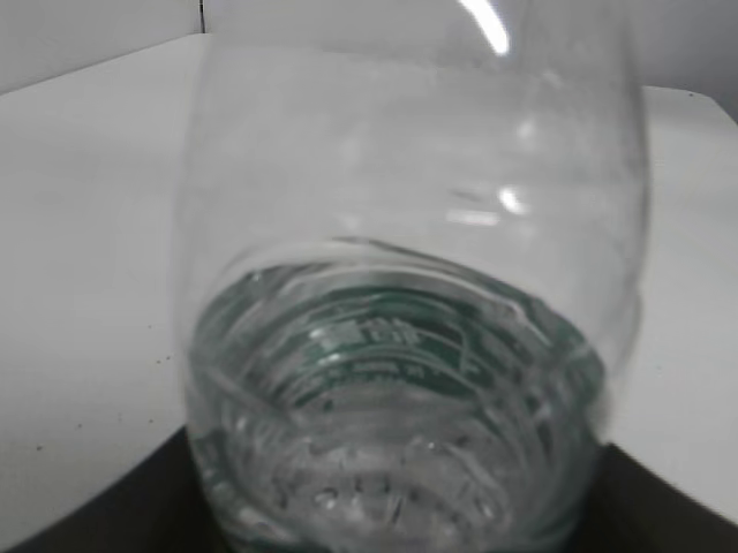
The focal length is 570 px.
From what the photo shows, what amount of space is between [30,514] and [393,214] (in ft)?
0.71

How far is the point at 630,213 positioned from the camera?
0.34 meters

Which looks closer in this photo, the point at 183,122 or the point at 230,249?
the point at 230,249

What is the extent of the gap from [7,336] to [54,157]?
0.578 feet

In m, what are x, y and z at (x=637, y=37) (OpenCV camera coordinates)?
(0.276, -0.227, 0.589)

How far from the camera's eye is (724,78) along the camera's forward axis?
22.45 inches

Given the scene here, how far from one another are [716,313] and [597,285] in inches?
2.08

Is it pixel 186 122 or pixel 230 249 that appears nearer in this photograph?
pixel 230 249

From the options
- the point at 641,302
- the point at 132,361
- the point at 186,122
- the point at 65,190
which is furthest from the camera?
the point at 186,122

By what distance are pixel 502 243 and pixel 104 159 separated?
0.814ft

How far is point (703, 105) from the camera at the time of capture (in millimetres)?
552

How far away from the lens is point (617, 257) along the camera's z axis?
296 mm

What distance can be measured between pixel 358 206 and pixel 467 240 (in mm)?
66

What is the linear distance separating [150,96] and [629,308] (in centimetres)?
39.1

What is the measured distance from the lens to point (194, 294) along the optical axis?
9.58 inches

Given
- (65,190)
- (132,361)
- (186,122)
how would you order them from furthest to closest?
(186,122), (65,190), (132,361)

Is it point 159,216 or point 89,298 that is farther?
point 159,216

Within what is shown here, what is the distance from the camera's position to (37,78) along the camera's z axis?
0.47 m

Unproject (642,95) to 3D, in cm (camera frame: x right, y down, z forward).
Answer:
(26.9, -16.0, 56.3)

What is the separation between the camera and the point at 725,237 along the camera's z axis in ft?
1.07

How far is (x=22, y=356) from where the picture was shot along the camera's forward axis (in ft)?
0.68

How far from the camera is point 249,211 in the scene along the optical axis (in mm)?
312

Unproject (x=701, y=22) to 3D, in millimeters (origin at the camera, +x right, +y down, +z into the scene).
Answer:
(325, -230, 558)
